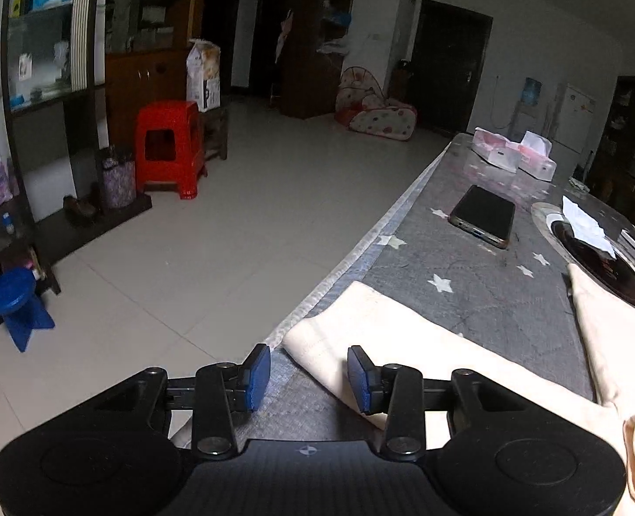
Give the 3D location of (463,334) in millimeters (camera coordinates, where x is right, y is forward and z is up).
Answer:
(104, 209, -53)

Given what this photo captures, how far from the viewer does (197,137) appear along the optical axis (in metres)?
1.67

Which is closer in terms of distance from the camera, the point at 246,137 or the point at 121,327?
the point at 121,327

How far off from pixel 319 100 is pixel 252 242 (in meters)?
2.84

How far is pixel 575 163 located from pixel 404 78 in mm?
2595

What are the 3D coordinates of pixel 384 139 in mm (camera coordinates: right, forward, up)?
(706, 3210, 1239)

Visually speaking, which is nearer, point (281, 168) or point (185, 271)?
point (185, 271)

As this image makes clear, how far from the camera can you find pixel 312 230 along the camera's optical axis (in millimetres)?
1581

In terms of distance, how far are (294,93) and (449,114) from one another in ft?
7.47

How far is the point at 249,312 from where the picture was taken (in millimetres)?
1108

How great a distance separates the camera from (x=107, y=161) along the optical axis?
1245mm

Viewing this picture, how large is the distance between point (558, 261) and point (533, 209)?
0.18 meters

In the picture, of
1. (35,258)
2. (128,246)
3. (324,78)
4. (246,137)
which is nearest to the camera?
(35,258)

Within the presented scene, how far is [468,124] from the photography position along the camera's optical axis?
13.432ft

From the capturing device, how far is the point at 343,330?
184mm

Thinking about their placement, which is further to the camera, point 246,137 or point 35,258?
point 246,137

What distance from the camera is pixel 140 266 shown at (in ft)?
3.96

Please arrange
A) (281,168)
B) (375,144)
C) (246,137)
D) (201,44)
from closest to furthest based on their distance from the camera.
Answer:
(201,44), (281,168), (246,137), (375,144)

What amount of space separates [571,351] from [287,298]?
103.9cm

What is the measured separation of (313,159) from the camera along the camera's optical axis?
240.8 centimetres

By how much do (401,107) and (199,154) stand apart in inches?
94.38

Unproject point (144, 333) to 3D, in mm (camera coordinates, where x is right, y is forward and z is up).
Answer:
(-572, 950, -246)

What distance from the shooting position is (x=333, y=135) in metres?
3.05
